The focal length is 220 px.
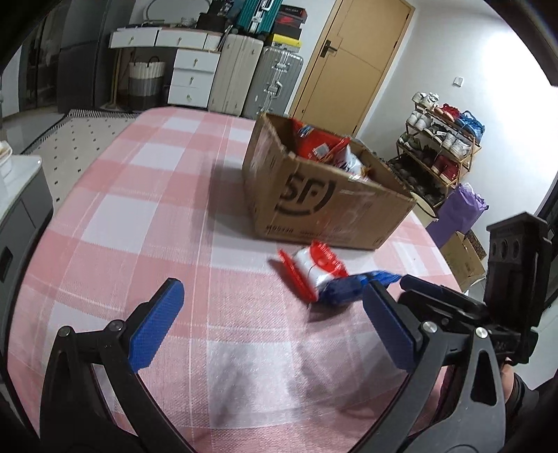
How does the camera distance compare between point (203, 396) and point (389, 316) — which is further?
point (203, 396)

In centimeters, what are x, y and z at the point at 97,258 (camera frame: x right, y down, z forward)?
(-20.7, 4.5, 18.8)

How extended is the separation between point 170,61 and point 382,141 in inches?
111.84

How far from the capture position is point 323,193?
0.246 meters

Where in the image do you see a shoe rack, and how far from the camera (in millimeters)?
(443,145), 1418 millimeters

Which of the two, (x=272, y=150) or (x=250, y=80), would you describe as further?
(x=250, y=80)

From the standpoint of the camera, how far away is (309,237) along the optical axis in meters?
0.301

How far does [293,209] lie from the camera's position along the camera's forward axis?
0.857ft

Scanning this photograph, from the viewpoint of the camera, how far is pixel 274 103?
1979 millimetres

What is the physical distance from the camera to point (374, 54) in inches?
81.86

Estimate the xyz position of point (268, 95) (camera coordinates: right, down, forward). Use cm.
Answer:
(-5.1, -125.6, 190.2)

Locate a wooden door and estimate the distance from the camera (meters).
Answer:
(348,62), 2.182 meters

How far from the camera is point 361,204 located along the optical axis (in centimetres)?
26.6

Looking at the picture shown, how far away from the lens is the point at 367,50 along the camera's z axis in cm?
203.9

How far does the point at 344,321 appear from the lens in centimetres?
24.4

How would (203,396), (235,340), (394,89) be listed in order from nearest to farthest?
(203,396), (235,340), (394,89)

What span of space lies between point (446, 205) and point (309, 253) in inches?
74.03

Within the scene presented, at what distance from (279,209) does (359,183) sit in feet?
0.335

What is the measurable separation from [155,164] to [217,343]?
12.63 inches
